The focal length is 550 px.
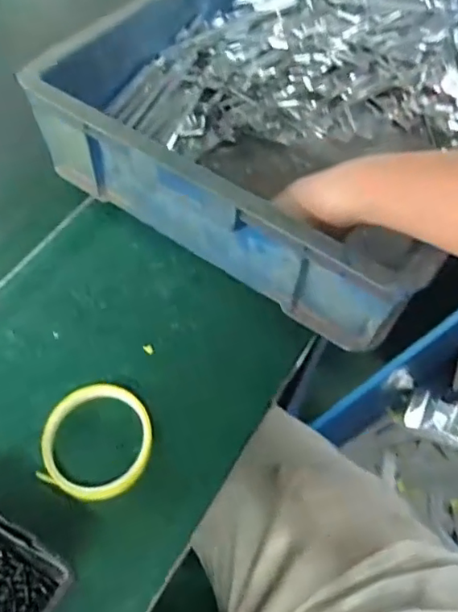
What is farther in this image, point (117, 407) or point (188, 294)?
point (188, 294)

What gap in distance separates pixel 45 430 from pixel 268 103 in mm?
464

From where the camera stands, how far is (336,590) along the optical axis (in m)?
0.496

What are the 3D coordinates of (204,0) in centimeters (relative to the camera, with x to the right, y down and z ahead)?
(-3.4, -39.1, 68.6)

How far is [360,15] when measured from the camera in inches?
27.48

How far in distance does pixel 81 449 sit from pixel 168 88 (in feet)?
1.413

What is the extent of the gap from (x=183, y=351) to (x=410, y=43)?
50.0 cm

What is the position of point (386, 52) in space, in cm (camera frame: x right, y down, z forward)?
(20.0, -32.7, 69.7)

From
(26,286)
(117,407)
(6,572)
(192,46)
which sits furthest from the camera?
(192,46)

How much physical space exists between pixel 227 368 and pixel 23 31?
1.050 m

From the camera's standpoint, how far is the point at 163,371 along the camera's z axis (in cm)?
49.6

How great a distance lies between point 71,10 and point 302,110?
846 mm

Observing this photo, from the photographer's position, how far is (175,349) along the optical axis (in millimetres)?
509

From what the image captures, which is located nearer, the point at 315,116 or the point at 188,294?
the point at 188,294

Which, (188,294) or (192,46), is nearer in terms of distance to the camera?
(188,294)

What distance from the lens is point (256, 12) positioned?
681 millimetres

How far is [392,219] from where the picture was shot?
457 millimetres

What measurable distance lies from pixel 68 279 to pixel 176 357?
140mm

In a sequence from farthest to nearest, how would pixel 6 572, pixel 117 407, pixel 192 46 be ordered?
pixel 192 46 → pixel 117 407 → pixel 6 572

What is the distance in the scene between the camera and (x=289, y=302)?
1.664 ft

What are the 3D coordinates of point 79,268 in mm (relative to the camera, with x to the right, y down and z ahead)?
(-153, -39, 552)

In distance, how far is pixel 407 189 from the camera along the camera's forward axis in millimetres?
443

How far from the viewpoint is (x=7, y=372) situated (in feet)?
1.599
